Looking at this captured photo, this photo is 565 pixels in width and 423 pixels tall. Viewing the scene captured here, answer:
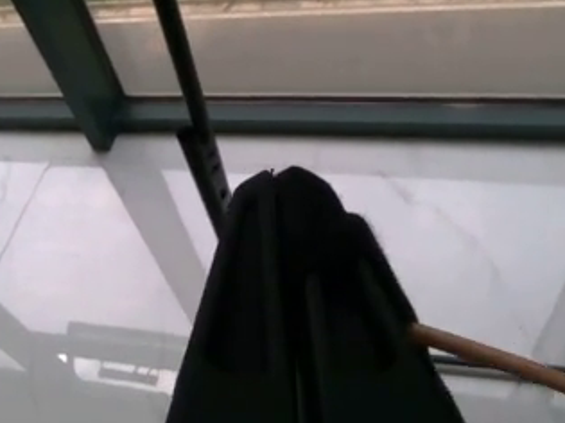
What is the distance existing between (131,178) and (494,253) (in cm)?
89.7

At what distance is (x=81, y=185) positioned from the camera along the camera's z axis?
1518 millimetres

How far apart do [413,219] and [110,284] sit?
2.366ft

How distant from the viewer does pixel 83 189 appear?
4.964ft

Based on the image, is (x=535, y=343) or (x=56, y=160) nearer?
(x=535, y=343)

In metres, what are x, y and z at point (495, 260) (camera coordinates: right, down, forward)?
(0.455, 0.106, 1.300)

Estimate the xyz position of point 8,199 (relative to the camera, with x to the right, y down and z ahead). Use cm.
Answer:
(-74.4, -3.1, 151.9)

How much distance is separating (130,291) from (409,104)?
828mm

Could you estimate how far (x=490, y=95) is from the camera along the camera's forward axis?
4.850 ft

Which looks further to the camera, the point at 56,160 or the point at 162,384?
the point at 56,160

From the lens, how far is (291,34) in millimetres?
1395

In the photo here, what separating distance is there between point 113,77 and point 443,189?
91.7cm

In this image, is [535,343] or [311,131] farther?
[311,131]

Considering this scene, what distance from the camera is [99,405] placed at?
1.188 m

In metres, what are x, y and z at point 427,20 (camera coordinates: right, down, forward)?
(0.320, -0.425, 1.324)

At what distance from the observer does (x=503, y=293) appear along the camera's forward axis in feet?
4.122

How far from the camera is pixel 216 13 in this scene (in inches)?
53.76

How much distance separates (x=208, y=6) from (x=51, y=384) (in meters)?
0.927

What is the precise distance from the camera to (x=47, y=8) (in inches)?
50.92

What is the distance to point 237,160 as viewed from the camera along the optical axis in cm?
152.2

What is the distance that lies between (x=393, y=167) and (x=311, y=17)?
413 millimetres
